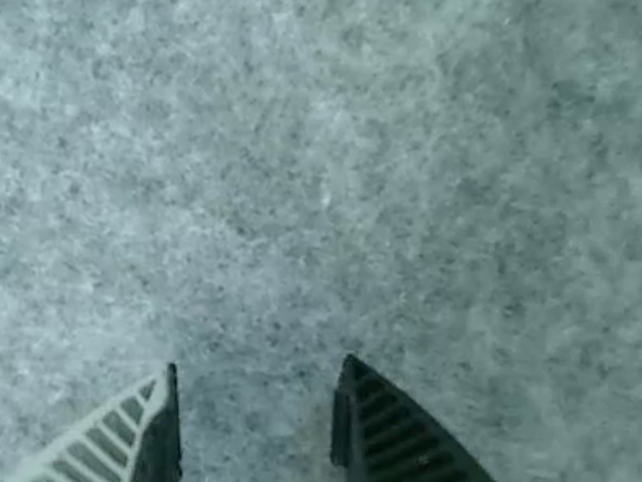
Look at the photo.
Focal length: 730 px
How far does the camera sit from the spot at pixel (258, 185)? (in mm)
119 mm.

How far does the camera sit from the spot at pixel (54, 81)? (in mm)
113 mm.

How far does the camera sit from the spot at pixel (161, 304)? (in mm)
119 mm.

